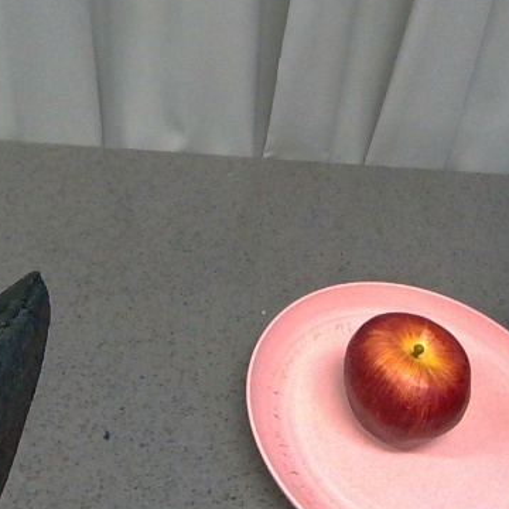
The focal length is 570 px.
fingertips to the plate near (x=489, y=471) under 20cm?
Nope.
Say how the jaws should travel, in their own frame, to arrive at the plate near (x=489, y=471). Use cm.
16.0 to the right, 27.0 down, 14.3 forward
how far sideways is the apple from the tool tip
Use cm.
10.0 to the right
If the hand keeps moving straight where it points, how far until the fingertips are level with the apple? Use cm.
16.8
